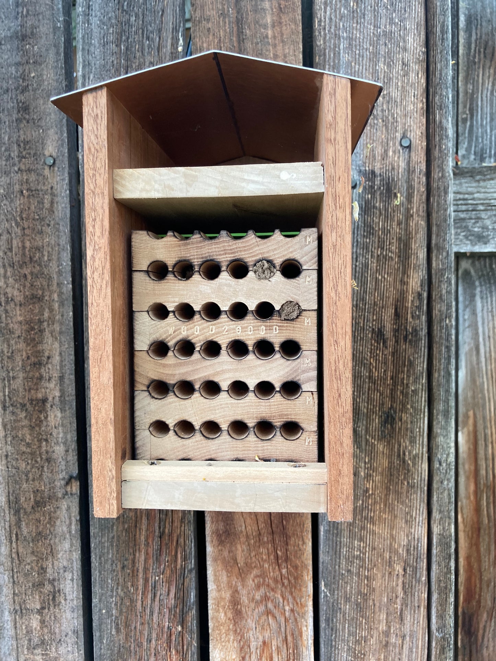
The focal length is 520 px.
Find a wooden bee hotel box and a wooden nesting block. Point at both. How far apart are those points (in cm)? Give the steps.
Wooden bee hotel box: at (221, 286), depth ≈ 26.0 cm
Wooden nesting block: at (225, 347), depth ≈ 26.2 cm
Gap across the image ≈ 3.1 cm
Depth gap = 26.2 − 26.0 = 0.2 cm
Straight-line distance = √(gap across the image² + depth gap²) = √(3.1² + 0.2²) = 3.1 cm
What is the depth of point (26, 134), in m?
0.35
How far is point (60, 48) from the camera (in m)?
0.35
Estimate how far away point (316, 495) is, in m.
0.24
